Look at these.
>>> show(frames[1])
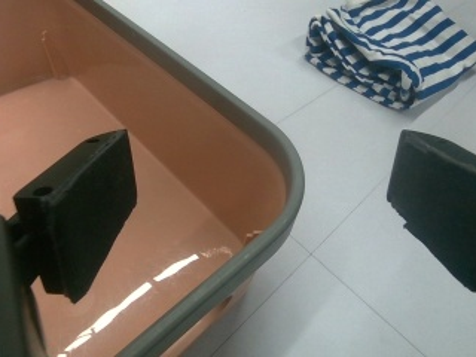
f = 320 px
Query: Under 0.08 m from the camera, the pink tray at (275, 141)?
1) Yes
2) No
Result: 2
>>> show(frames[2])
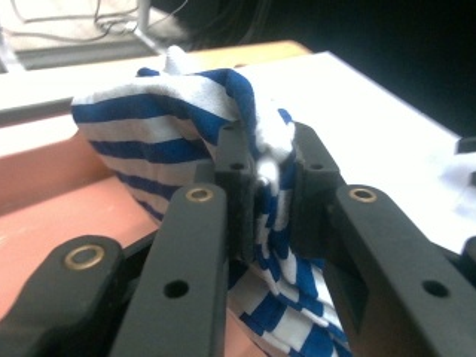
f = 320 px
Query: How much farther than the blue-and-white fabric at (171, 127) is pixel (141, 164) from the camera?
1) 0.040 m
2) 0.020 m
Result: 2
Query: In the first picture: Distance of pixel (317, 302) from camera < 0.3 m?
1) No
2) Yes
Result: 2
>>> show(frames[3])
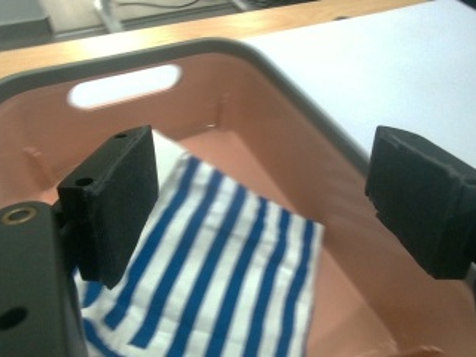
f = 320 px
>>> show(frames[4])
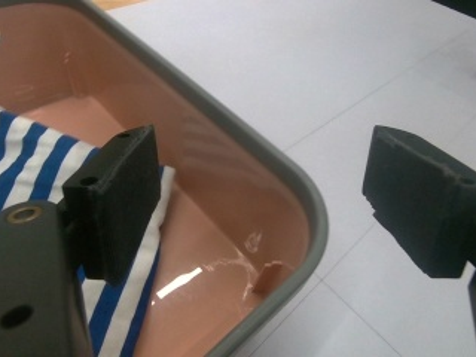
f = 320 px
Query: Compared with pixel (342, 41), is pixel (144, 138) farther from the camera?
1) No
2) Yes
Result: 1
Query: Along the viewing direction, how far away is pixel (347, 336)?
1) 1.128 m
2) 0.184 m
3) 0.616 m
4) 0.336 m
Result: 2
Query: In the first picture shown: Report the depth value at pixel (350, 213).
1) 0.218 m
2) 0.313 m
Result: 1
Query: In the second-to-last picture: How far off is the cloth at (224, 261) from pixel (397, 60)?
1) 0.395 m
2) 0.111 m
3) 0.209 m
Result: 1
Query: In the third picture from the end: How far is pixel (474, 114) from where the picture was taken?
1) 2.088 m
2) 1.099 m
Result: 2
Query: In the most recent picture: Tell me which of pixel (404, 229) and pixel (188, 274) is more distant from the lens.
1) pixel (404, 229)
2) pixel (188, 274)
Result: 2
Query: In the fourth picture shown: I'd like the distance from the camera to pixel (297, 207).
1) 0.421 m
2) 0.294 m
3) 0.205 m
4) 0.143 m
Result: 4
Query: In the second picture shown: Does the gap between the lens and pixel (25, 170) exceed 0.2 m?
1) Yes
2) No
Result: 1
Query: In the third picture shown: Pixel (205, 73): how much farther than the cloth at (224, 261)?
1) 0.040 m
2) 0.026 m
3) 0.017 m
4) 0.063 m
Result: 4
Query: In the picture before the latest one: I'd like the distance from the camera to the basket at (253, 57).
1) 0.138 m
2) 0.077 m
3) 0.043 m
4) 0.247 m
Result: 4
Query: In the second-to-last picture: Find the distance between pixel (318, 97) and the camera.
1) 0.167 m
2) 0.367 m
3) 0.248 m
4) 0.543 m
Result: 2
